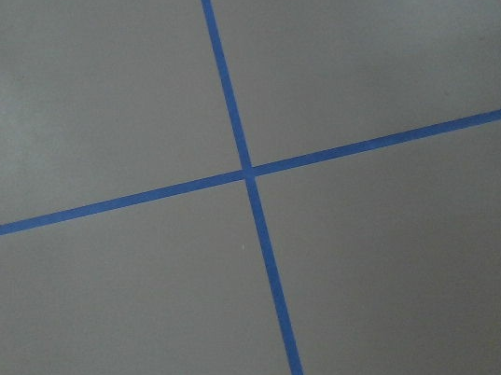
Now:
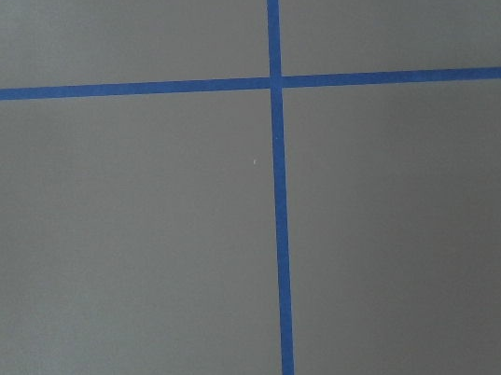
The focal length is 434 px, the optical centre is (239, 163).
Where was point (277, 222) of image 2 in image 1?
[274, 301]
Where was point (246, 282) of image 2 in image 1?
[256, 367]
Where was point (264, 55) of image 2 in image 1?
[234, 152]
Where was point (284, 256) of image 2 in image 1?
[287, 333]
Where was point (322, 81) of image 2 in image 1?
[288, 164]
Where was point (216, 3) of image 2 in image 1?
[186, 117]
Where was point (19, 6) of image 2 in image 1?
[18, 150]
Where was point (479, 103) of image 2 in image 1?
[430, 156]
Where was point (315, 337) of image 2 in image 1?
out of view
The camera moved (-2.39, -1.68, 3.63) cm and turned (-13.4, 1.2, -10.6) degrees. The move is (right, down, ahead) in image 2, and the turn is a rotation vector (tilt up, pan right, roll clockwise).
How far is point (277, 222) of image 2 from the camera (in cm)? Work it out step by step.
Match in image 1: (274, 301)
Lens distortion: small
Corrected for the turn = (274, 301) rotated by (13.4, -1.2, 10.6) degrees = (248, 199)
Parallax in x = 248 - 277 = -29 px
Pixels from centre = 248 - 239 = 9 px
Depth = (focal length * move right - pixels from centre * move ahead) / parallax = (434 * (-2.39) - 9 * 3.63) / (-29) = (-1037.26 - 32.67) / (-29) = -1069.93 / (-29) = 36.9 cm
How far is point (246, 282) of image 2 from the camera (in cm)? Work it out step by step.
Match in image 1: (256, 367)
Lens distortion: small
Corrected for the turn = (256, 367) rotated by (13.4, -1.2, 10.6) degrees = (220, 253)
Parallax in y = 253 - 282 = -29 px
Pixels from centre = 253 - 163 = 90 px
Depth = (focal length * move down - pixels from centre * move ahead) / parallax = (434 * (-1.68) - 90 * 3.63) / (-29) = (-729.12 - 326.7) / (-29) = -1055.82 / (-29) = 36.4 cm
